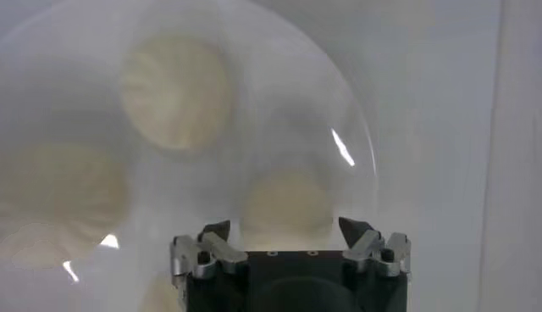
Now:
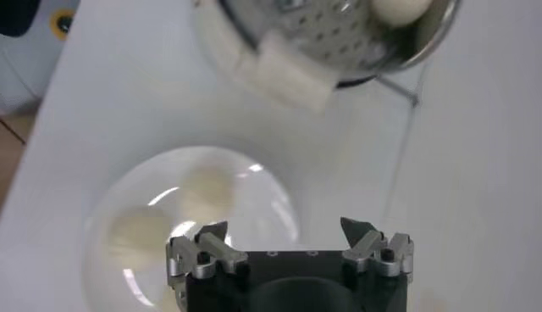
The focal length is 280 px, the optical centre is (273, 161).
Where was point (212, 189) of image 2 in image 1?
[187, 82]
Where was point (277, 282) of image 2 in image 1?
on the gripper
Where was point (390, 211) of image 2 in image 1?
[504, 83]
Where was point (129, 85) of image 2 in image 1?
out of view
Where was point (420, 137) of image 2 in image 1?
out of view
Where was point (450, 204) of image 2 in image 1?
out of view
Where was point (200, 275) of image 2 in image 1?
on the gripper
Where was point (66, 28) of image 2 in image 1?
out of view
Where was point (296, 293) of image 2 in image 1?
on the gripper
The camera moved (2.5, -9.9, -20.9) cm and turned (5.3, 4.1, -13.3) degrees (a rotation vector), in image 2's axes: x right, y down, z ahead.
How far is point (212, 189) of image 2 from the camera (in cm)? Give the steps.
Same point in image 1: (187, 82)
Lens distortion: small
Corrected for the turn = (187, 82) rotated by (-5.3, -4.1, 13.3) degrees = (185, 88)
Shift in y = 88 - 189 = -101 px
Pixels from centre = 88 - 161 = -73 px
Depth = (focal length * move down - pixels from centre * move ahead) / shift = (280 * (-9.9) - (-73) * (-20.9)) / (-101) = (-2772 - 1525.7) / (-101) = -4297.7 / (-101) = 42.6 cm
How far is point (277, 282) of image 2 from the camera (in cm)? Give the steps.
Same point in image 1: it moves with the camera, so can't triangulate
Estimated depth ≈ 13.7 cm
